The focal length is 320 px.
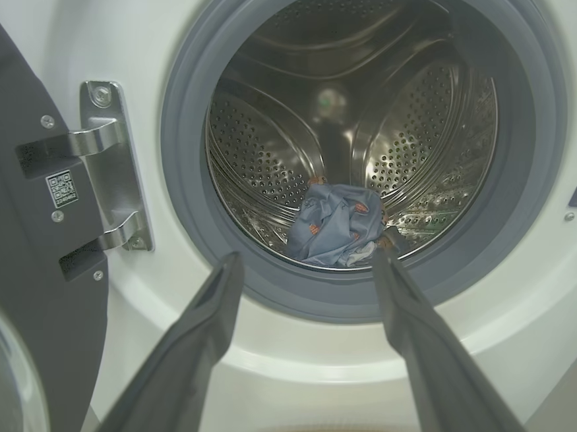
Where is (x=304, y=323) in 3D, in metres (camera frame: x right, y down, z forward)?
(0.017, 0.110, 0.334)

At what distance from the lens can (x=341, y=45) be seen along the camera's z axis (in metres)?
0.439

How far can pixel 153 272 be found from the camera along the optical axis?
0.297 meters

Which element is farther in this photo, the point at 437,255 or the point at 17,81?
the point at 437,255

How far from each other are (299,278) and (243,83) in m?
0.314

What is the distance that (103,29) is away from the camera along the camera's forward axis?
0.636 feet

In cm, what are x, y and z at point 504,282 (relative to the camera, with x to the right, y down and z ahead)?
(21.4, 6.6, 30.1)

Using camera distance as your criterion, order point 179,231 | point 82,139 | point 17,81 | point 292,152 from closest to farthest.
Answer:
point 17,81 < point 82,139 < point 179,231 < point 292,152

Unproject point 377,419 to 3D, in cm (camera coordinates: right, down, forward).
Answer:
(10.9, 25.0, 39.0)

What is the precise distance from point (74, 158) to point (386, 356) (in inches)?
13.42

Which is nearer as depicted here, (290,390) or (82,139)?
(82,139)

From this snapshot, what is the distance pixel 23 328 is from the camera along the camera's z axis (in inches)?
7.42

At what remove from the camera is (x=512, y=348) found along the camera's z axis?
0.325m

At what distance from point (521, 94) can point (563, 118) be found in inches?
1.49

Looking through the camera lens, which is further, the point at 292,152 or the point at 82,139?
the point at 292,152

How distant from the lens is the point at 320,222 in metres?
0.416

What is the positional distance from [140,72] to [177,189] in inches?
3.33

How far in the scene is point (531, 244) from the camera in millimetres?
277

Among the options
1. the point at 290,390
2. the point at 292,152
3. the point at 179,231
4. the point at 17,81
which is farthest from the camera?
the point at 292,152

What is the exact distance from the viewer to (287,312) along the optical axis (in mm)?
324

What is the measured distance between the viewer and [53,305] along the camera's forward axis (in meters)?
0.204

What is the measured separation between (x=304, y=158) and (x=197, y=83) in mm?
342

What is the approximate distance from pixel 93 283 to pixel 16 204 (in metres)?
0.083
